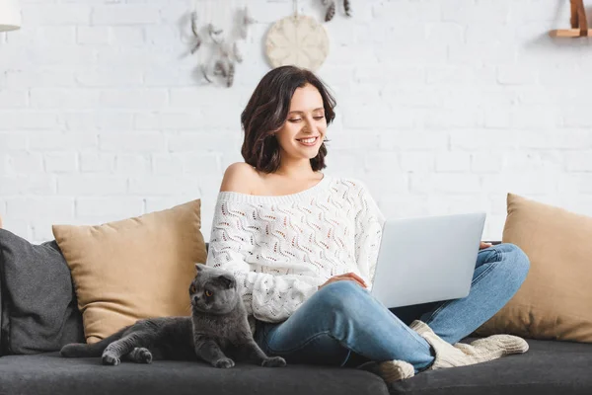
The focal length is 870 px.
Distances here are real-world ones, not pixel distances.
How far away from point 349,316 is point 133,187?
164 centimetres

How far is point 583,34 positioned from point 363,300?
186cm

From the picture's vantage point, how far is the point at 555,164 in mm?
3502

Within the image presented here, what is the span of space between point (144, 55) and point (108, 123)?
12.2 inches

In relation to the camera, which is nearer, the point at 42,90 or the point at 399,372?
the point at 399,372

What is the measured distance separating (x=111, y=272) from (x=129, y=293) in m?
0.09

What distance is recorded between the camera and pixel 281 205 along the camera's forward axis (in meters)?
2.56

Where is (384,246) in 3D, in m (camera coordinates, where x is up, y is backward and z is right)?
(-0.12, -2.12, 0.21)

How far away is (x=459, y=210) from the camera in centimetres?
351

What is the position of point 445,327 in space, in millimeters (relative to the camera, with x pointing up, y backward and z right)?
(-351, -2365, 405)

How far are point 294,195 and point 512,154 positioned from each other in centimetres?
125

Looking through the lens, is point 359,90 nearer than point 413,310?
No

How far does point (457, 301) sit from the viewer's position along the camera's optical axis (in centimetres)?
241

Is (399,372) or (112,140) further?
(112,140)

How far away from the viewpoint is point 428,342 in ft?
7.38

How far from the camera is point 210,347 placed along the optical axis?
2193mm

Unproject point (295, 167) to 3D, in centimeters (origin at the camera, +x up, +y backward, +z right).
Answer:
(9, -272, 0)

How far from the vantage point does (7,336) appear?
98.3 inches

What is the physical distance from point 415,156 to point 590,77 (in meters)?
0.76

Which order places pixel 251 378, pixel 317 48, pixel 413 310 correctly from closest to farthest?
pixel 251 378 < pixel 413 310 < pixel 317 48

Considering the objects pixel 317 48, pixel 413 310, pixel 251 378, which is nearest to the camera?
pixel 251 378

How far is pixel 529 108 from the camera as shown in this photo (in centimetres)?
350

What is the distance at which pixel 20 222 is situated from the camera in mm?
3520
